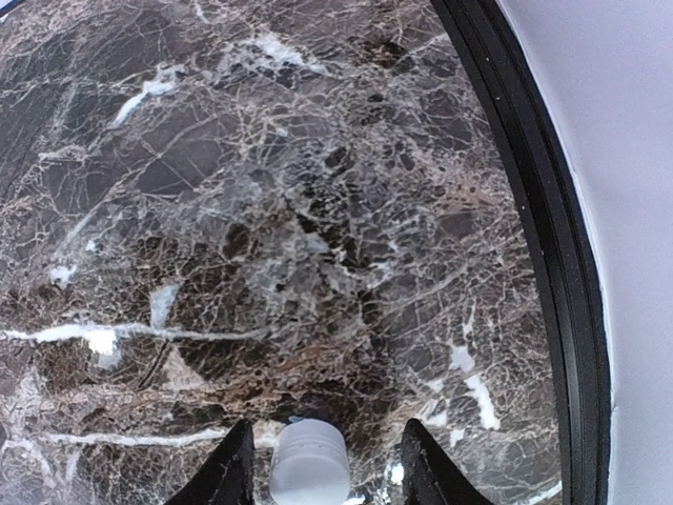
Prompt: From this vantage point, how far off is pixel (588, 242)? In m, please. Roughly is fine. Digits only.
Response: 0.14

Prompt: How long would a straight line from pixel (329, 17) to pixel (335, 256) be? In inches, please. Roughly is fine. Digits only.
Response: 3

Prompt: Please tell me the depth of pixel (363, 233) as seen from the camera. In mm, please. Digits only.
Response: 110

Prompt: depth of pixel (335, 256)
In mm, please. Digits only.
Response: 110

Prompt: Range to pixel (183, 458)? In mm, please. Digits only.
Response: 106

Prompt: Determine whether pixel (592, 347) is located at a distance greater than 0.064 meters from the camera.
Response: yep

